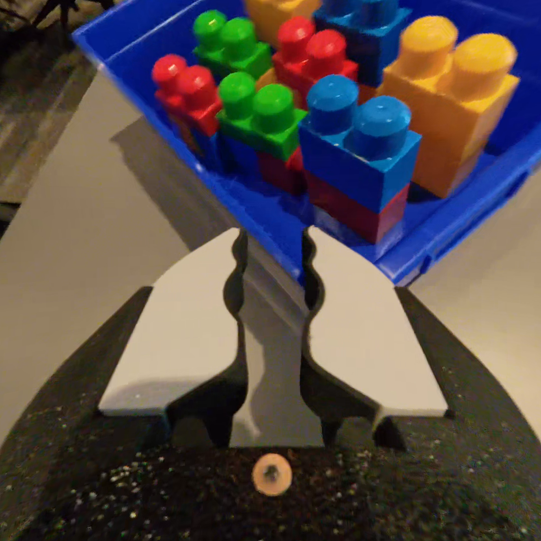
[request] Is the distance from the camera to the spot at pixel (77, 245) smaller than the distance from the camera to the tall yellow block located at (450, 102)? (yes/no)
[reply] No.
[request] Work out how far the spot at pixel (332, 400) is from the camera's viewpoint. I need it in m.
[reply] 0.070 m.
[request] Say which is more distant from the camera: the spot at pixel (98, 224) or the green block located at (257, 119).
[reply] The spot at pixel (98, 224).
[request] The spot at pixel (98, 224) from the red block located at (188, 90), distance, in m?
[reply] 0.155 m.
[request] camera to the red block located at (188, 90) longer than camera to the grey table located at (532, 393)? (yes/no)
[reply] Yes.
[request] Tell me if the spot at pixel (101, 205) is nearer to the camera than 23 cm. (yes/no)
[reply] No.
